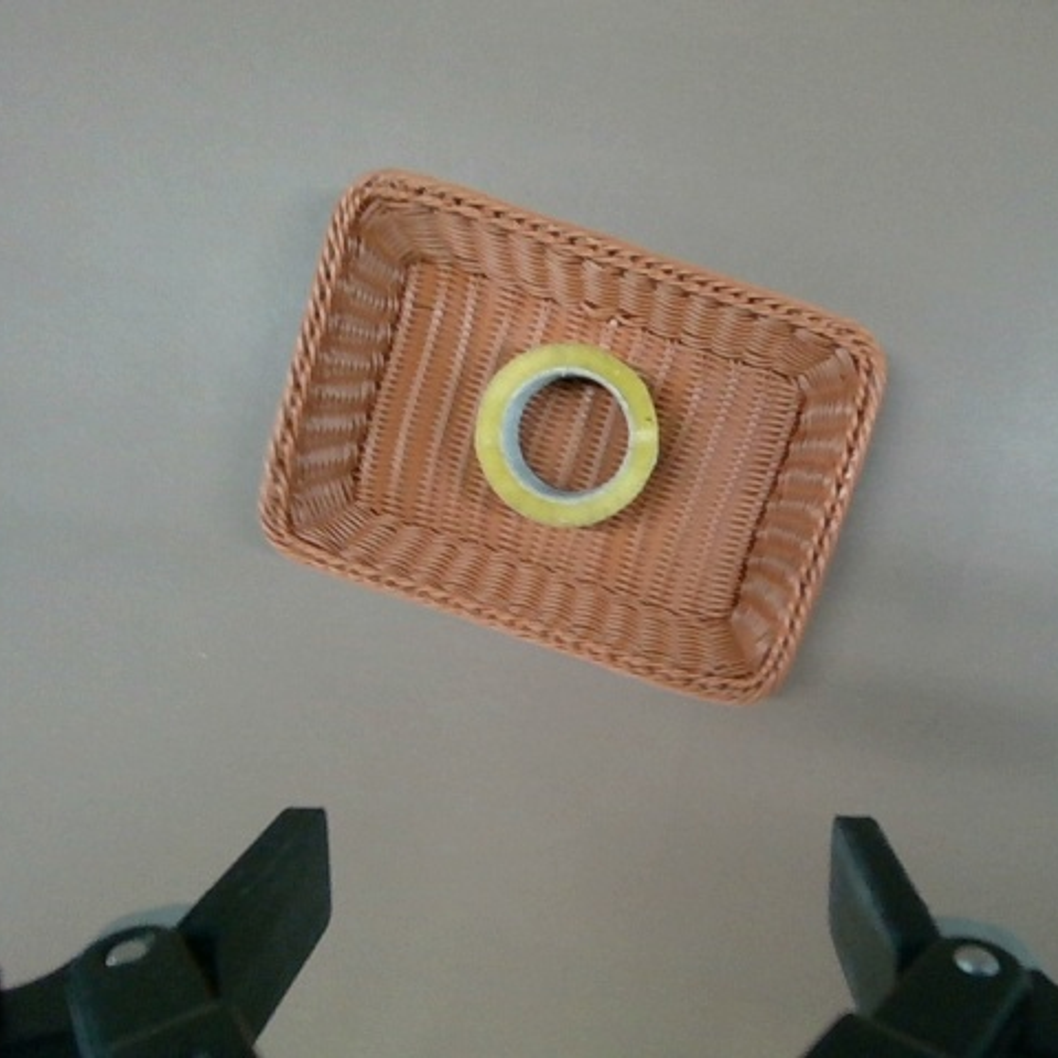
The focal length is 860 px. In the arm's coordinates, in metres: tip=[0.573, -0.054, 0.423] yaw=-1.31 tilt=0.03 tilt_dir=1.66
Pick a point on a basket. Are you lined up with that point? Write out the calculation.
Basket: at (684, 594)
Spot straight below the gripper: (637, 578)
Error right in the image: about 0.032 m
Error up in the image: about -0.013 m
Image right, in the arm's axes = (cos(yaw), sin(yaw)) = (cos(-1.31), sin(-1.31)) = (0.258, -0.966)
Image up, in the arm's axes = (-sin(yaw), cos(yaw)) = (0.966, 0.258)
Move = error right * image right + error up * image up = 0.032 * (0.258, -0.966) + (-0.013) * (0.966, 0.258) = (-0.004, -0.034) m
New position = tip + move = (0.573, -0.054) + (-0.004, -0.034) = (0.569, -0.088) m
Length of the move = sqrt((-0.004)^2 + (-0.034)^2) = 0.034 m
Lined up (within 0.02 m)? 0.034 >= 0.02, so no
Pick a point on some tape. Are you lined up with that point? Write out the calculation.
Tape: at (536, 369)
Spot straight below the gripper: (637, 578)
Error right in the image: about -0.057 m
Error up in the image: about 0.135 m
Image right, in the arm's axes = (cos(yaw), sin(yaw)) = (cos(-1.31), sin(-1.31)) = (0.258, -0.966)
Image up, in the arm's axes = (-sin(yaw), cos(yaw)) = (0.966, 0.258)
Move = error right * image right + error up * image up = -0.057 * (0.258, -0.966) + 0.135 * (0.966, 0.258) = (0.116, 0.090) m
New position = tip + move = (0.573, -0.054) + (0.116, 0.090) = (0.689, 0.036) m
Length of the move = sqrt(0.116^2 + 0.090^2) = 0.147 m
Lined up (within 0.02 m)? 0.147 >= 0.02, so no
